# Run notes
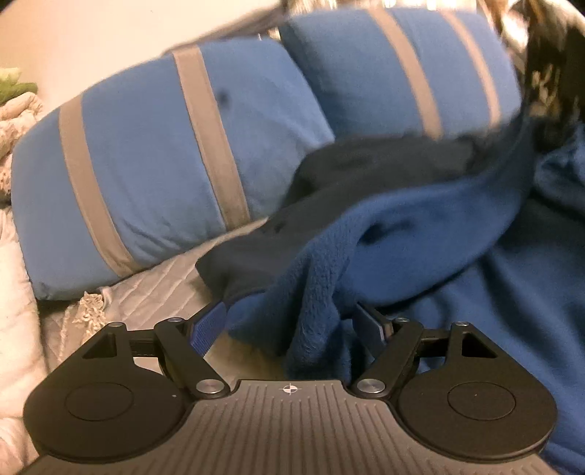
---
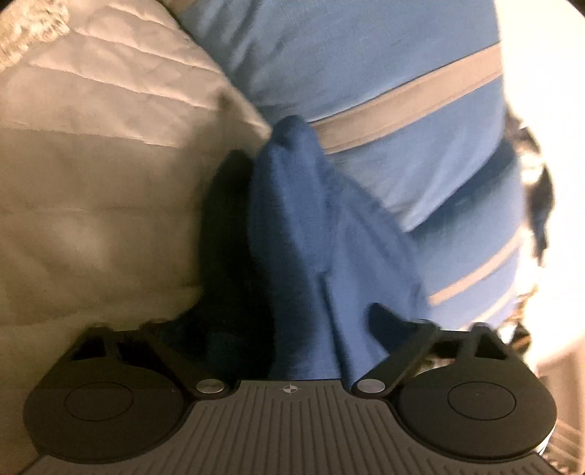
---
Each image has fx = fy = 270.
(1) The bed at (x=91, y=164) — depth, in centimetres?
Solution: about 9.7 cm
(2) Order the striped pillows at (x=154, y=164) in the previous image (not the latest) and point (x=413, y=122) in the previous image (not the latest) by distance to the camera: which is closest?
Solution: the striped pillows at (x=154, y=164) in the previous image (not the latest)
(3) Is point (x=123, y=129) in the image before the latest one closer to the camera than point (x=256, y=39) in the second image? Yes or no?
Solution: no
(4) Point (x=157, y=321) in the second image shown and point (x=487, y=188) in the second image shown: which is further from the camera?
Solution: point (x=487, y=188) in the second image shown
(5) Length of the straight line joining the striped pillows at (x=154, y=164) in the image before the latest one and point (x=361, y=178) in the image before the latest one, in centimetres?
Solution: about 27.5 cm
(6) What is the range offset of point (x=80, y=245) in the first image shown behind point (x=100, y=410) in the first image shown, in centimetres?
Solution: about 27.0 cm
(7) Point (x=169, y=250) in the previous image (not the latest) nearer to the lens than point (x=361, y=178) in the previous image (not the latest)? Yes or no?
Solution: no
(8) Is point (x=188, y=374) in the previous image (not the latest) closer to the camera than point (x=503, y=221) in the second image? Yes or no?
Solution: yes
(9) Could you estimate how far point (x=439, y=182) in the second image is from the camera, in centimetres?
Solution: about 30.0 cm
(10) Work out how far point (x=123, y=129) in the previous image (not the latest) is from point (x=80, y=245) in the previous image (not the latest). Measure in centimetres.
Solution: about 18.0 cm
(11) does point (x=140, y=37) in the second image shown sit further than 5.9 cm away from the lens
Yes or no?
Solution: yes
